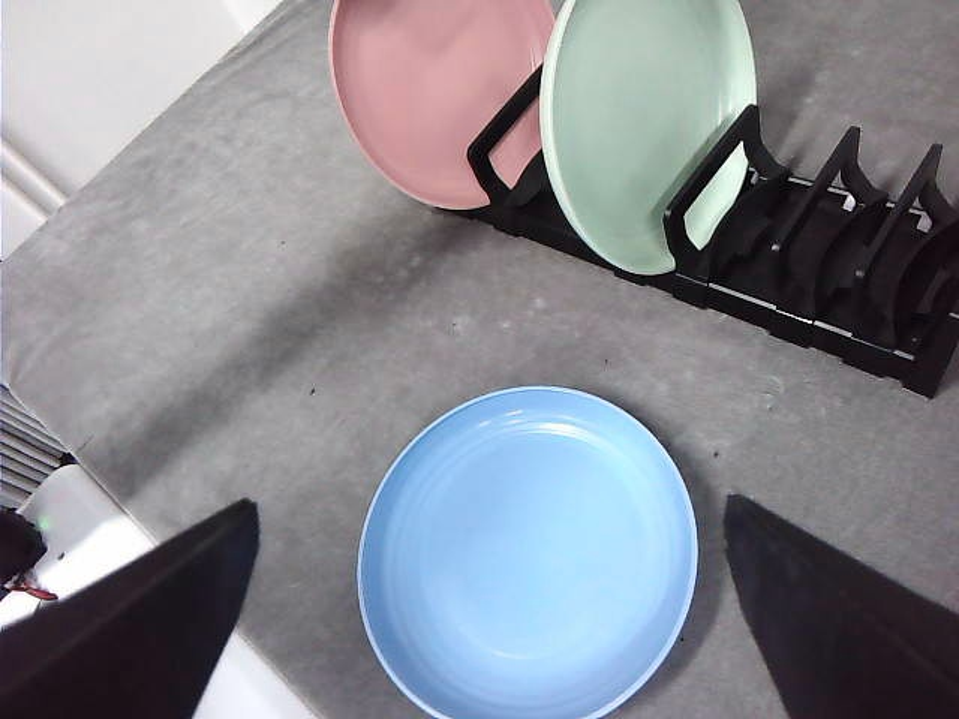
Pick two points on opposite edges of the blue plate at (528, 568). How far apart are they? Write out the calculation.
Physical size: about 19.4 cm
Opposite edges: (360, 553), (696, 553)
Size in the image = 696 - 360 = 336 px
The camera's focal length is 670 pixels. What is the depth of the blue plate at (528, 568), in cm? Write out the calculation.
Distance from the camera = focal length * physical size / size in the image = 670 * 19.4 / 336 = 38.7 cm
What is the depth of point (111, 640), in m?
0.083
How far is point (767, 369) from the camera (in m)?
0.422
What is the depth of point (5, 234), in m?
1.347
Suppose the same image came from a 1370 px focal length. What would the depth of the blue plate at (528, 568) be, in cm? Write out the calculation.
Distance from the camera = focal length * physical size / size in the image = 1370 * 19.4 / 336 = 79.1 cm
